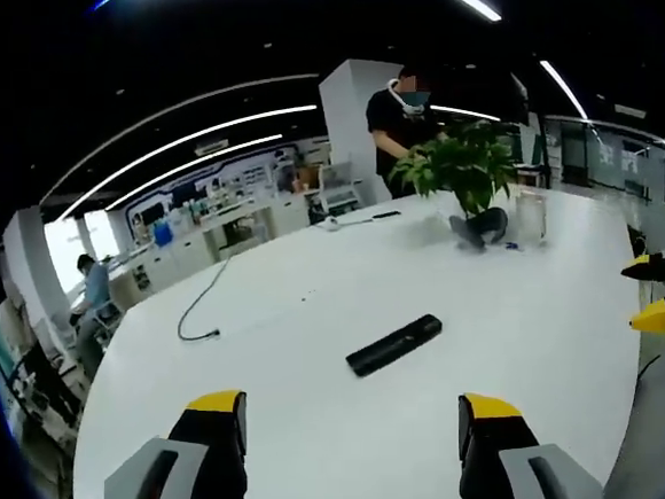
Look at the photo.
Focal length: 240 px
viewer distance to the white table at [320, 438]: 21.1 centimeters
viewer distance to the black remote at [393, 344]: 31.4 centimeters
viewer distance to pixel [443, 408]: 20.7 centimeters
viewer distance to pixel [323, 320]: 42.7 centimeters
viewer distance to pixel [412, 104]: 123.4 centimeters
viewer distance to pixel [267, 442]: 21.5 centimeters
